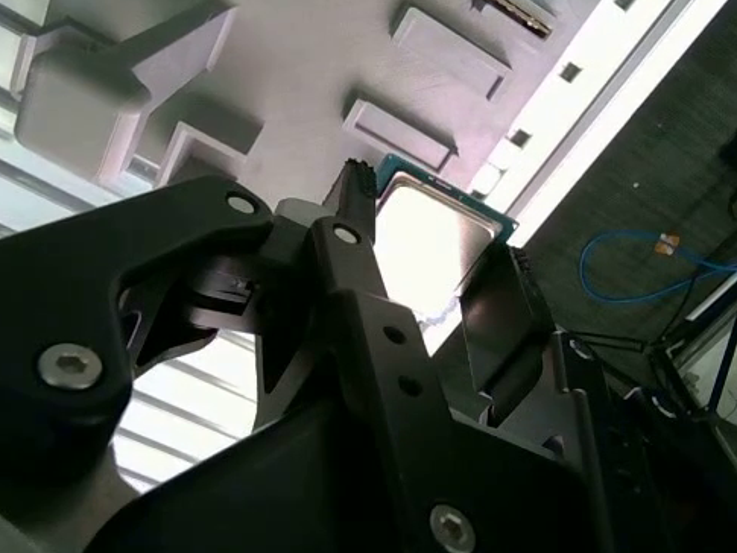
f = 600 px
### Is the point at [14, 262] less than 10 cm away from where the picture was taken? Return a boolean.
True

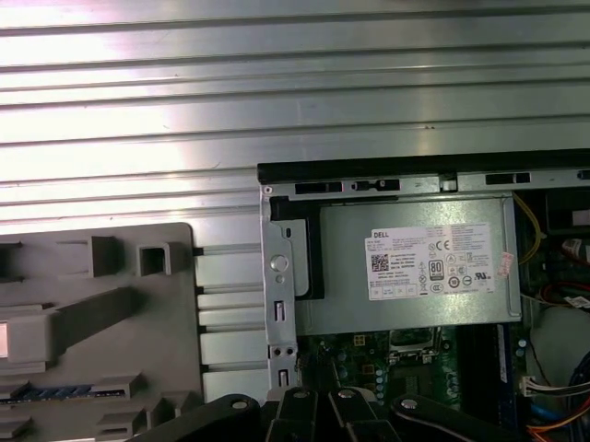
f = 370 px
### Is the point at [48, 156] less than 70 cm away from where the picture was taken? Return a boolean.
True

